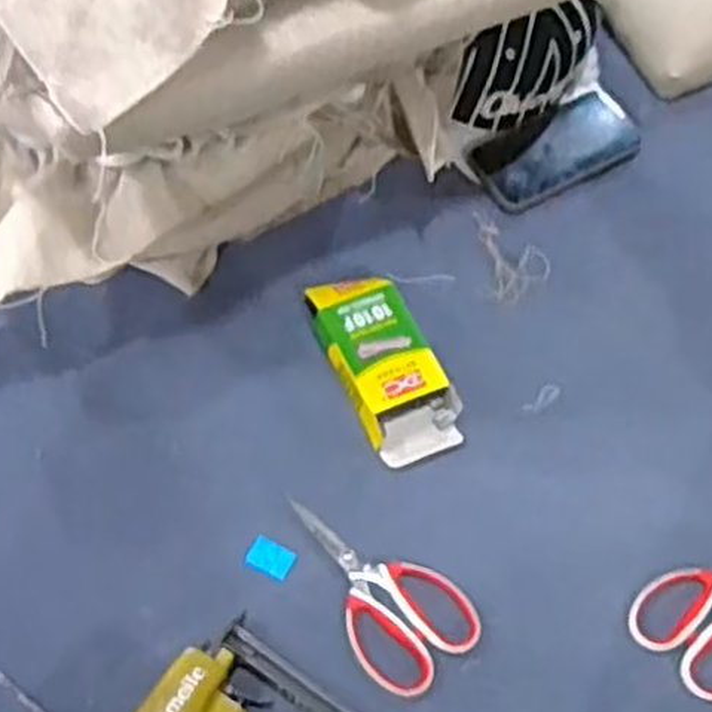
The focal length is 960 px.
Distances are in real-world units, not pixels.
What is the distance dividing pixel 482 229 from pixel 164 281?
306 mm

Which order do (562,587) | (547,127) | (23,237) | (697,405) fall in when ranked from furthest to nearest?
(547,127) → (697,405) → (562,587) → (23,237)

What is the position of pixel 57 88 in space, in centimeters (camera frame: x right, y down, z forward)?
(-18.2, -16.1, 58.9)

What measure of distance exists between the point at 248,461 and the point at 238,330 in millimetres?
129

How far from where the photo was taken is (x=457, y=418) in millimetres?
855

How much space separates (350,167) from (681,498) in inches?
16.70

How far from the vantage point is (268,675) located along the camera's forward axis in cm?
71.9

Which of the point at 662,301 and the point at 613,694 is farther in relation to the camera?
the point at 662,301

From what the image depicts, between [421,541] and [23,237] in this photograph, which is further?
[421,541]

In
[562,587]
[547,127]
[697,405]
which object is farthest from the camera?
[547,127]

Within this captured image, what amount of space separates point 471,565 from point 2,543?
0.39 metres

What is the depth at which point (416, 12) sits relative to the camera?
694 millimetres

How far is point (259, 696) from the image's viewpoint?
713mm

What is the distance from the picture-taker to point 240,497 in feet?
2.62

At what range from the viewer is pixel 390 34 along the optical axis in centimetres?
69.5

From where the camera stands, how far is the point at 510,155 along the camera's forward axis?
39.27 inches

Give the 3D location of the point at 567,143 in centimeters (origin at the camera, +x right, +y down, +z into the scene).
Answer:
(20.2, -20.3, 101.7)

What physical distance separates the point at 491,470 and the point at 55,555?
37.9 cm

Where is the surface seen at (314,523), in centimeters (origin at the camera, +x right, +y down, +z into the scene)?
(-3.5, 14.1, 79.6)

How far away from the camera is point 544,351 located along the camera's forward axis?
36.07 inches

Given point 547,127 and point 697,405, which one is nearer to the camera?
point 697,405

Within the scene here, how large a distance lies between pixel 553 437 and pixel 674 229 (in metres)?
0.26

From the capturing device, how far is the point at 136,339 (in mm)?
863
